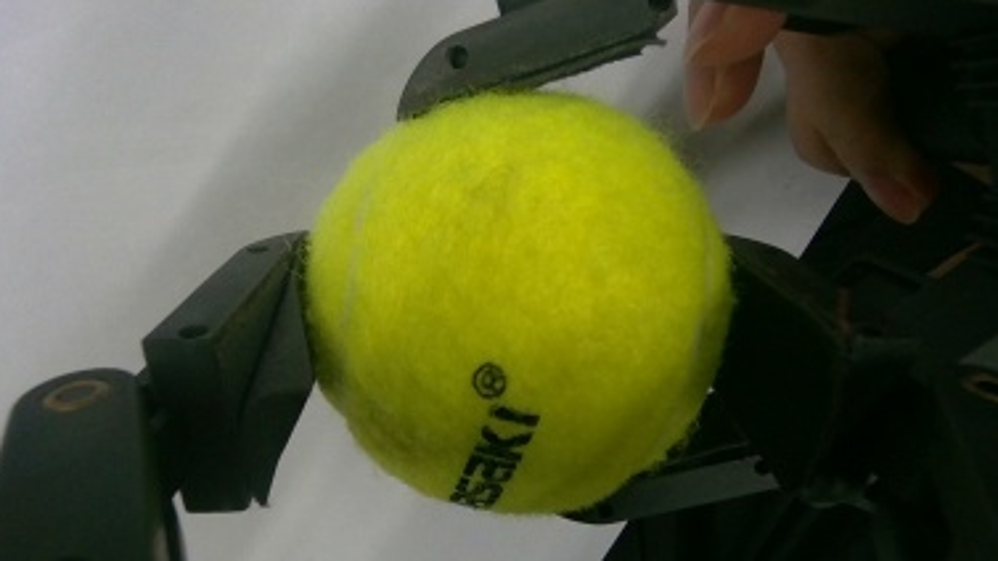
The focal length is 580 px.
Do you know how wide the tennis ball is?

approx. 6.7 centimetres

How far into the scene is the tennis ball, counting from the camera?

approx. 7.5 centimetres

